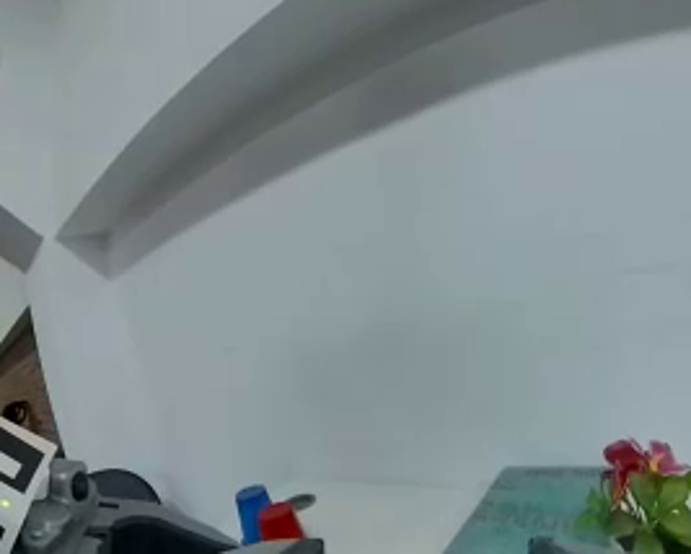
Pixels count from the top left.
| range to the surface at 138,182 | 95cm |
| Euclidean the surface at 425,306–the surface at 65,376 | 111cm |
| the surface at 185,544 depth from viewpoint | 22cm |
| depth of the surface at 687,78 | 34cm |
